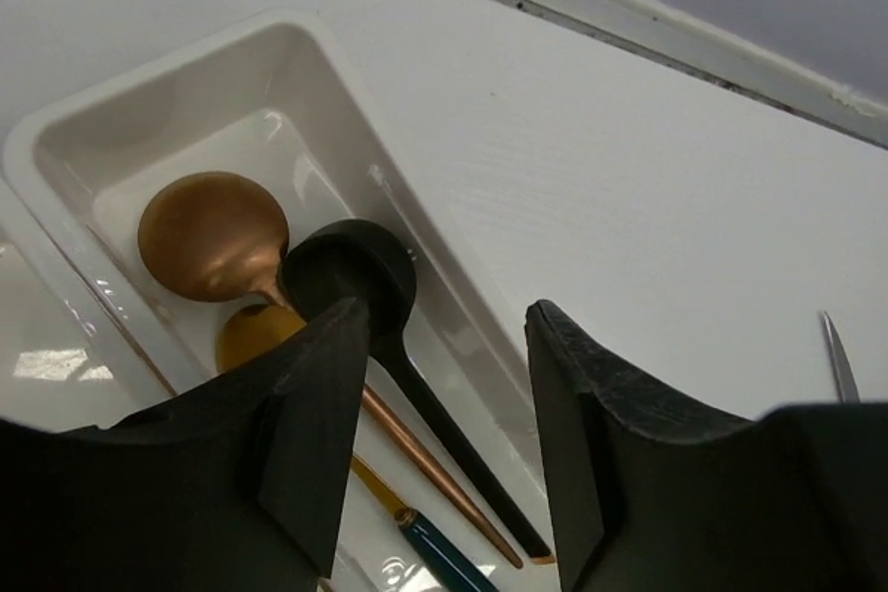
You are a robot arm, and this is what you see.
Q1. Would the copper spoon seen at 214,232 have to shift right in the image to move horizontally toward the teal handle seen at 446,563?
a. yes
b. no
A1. a

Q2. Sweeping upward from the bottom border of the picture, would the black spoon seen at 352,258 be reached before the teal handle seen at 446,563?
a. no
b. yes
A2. a

